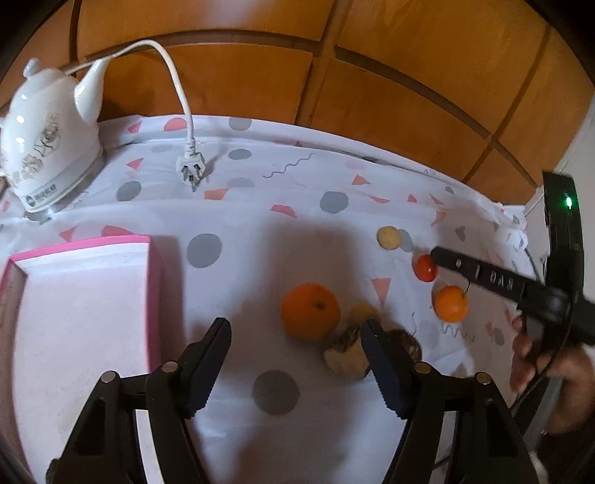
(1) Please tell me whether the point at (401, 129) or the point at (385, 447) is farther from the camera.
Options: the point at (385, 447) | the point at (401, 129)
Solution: the point at (401, 129)
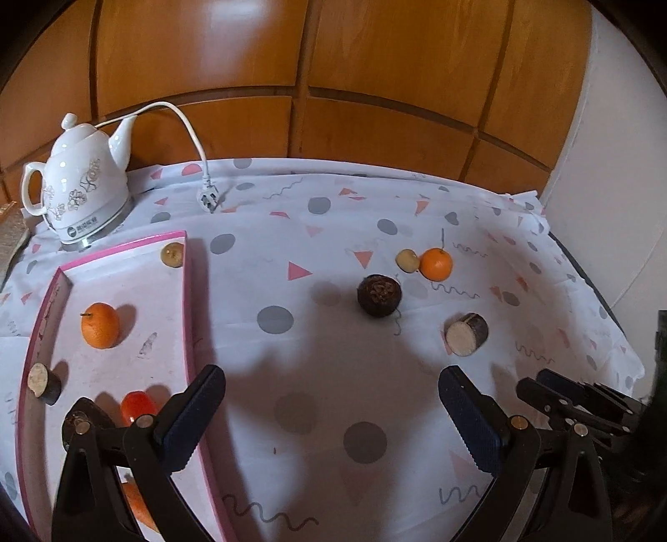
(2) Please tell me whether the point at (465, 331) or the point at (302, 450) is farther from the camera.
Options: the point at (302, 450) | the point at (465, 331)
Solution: the point at (465, 331)
